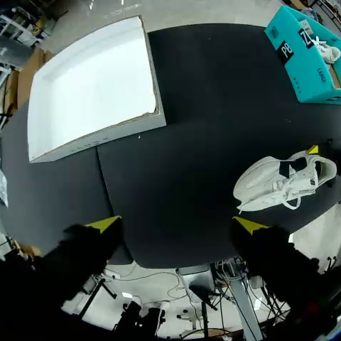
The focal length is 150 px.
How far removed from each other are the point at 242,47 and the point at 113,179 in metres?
0.517

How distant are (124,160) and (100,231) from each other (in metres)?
0.287

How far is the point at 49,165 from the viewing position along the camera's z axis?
0.374 m

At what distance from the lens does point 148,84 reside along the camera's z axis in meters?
0.319

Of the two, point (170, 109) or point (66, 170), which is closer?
point (170, 109)

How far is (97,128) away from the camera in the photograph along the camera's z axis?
342 mm

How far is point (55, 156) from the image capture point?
312 millimetres

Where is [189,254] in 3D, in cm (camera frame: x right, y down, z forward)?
(5.2, 23.2, 36.3)

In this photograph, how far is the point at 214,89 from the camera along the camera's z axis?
12.13 inches

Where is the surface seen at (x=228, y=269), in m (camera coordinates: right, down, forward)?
(0.459, 0.796, 0.936)

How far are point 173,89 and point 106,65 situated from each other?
0.719 ft

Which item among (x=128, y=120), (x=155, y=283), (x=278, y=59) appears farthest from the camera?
(x=155, y=283)

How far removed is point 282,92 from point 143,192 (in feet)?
1.531

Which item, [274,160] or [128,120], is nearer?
[128,120]

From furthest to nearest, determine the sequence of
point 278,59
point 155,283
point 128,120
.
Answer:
1. point 155,283
2. point 278,59
3. point 128,120

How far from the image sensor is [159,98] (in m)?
0.251

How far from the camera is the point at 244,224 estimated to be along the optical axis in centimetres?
8.3

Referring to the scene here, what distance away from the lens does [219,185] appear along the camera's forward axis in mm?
334

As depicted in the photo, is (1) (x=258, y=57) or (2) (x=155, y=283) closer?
(1) (x=258, y=57)

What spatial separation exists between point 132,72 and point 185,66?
0.444ft

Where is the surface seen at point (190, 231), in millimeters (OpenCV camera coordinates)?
(50, 153, 354)

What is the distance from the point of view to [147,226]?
0.363m

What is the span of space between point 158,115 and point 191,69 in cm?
18.5
